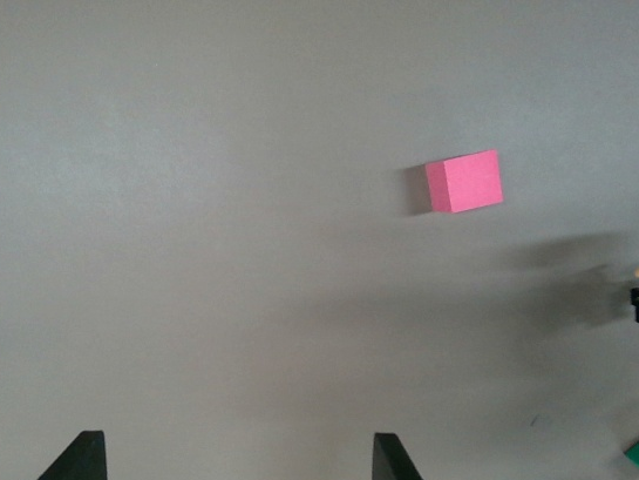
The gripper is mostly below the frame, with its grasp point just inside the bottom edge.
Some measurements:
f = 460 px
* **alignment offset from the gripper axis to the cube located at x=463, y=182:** Right 22.7 cm and up 14.8 cm
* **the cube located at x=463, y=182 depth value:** 50.2 cm
